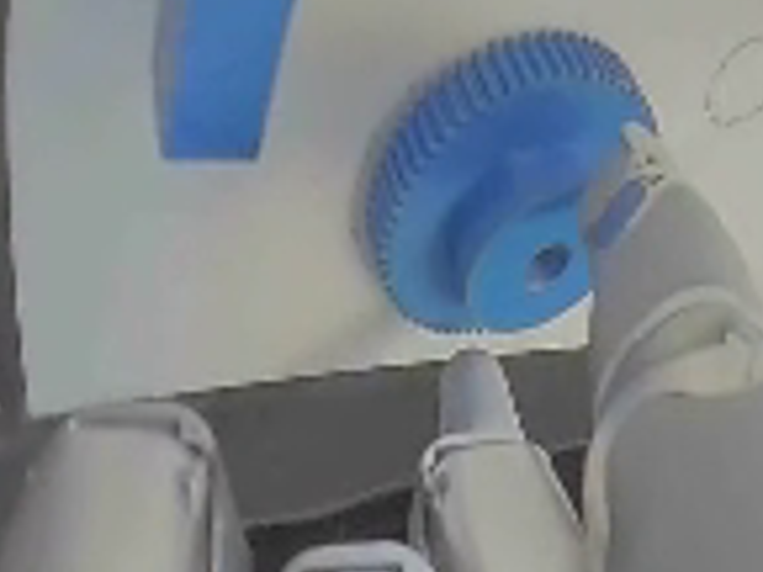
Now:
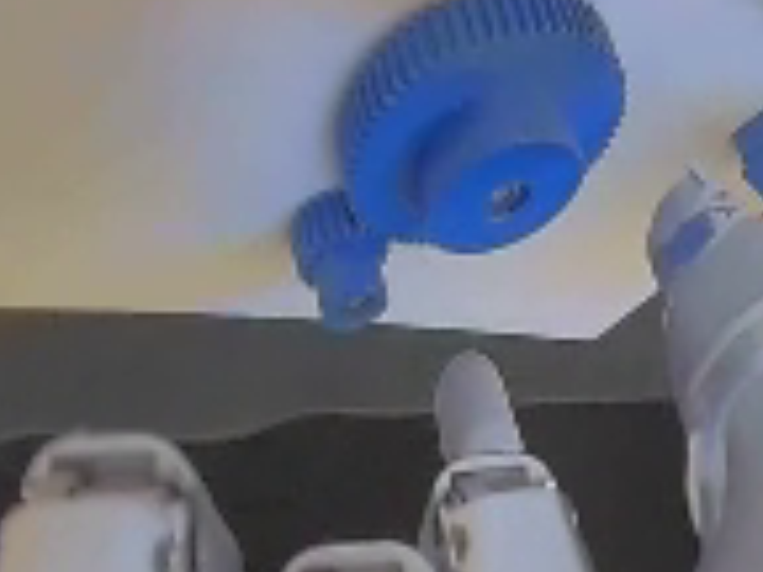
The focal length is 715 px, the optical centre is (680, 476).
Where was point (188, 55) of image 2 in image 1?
out of view
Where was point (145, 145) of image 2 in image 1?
[740, 225]
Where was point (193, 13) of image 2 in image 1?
out of view
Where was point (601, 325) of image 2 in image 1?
out of view
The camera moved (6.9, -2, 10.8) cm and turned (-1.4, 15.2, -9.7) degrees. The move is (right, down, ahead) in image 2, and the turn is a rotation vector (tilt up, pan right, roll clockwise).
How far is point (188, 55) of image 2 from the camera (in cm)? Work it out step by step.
In image 1: out of view, so can't triangulate
Estimated depth ~ 9.2 cm
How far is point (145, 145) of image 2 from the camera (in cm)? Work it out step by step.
In image 1: (740, 225)
Lens distortion: too large to triangulate
Estimated depth ~ 10.2 cm
